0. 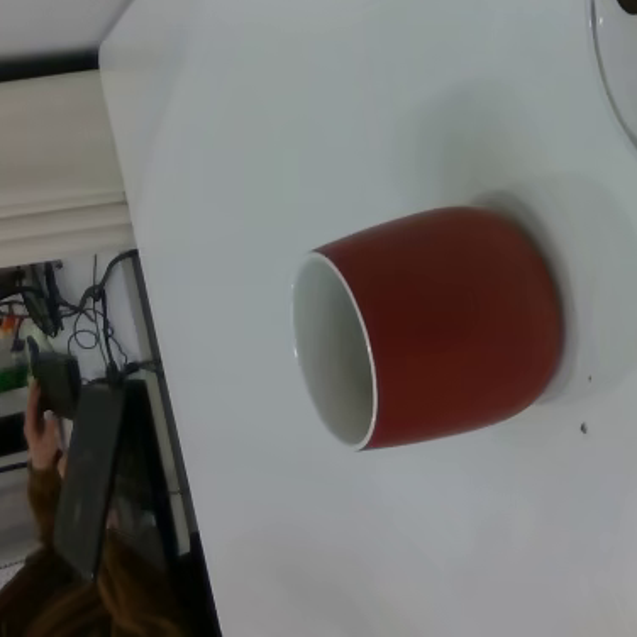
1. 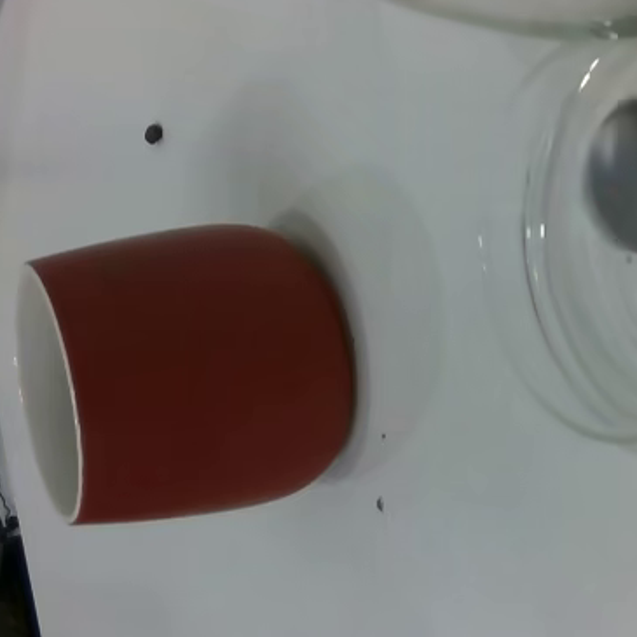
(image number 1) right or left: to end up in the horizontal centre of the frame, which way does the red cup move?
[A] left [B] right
[B]
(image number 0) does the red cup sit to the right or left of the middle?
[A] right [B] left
[A]
